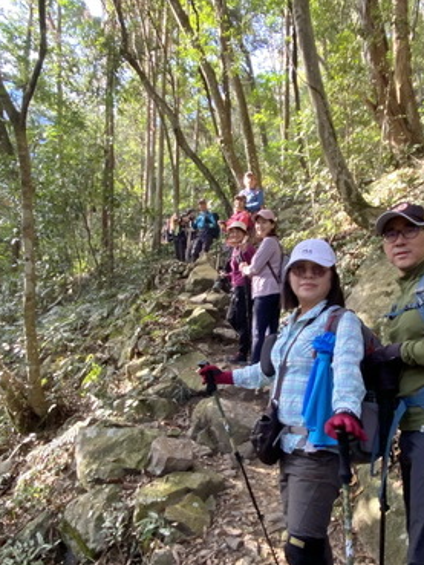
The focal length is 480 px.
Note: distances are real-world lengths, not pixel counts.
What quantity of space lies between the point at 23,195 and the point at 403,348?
505cm

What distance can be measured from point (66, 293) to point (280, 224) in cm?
596

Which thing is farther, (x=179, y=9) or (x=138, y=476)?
(x=179, y=9)

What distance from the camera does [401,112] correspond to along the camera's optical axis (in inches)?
407

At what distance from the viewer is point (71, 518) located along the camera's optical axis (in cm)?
448

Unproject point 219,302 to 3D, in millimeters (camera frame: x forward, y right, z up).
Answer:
(9298, 175, -406)

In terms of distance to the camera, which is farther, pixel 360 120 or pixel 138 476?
pixel 360 120

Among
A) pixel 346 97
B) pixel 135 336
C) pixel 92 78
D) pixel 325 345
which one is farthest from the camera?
pixel 92 78

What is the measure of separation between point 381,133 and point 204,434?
8.26 meters

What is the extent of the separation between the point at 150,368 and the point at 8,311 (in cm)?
554

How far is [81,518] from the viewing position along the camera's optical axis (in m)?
4.39

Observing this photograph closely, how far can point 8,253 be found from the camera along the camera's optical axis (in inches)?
467

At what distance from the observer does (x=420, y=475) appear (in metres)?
2.26

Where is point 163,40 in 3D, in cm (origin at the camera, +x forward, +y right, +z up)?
(1544, -140, 725)

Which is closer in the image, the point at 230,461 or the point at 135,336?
the point at 230,461

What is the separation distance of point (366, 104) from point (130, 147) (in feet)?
85.3

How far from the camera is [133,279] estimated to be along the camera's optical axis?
40.8 ft

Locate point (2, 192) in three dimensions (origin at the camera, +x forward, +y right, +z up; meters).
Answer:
(9.58, -3.85, 1.64)

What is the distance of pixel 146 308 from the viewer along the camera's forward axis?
9525mm

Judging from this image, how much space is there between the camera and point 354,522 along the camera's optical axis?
391 centimetres

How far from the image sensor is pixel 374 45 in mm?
9664

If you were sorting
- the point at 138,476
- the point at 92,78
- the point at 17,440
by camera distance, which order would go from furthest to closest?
1. the point at 92,78
2. the point at 17,440
3. the point at 138,476

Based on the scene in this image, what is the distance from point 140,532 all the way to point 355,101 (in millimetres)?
9679
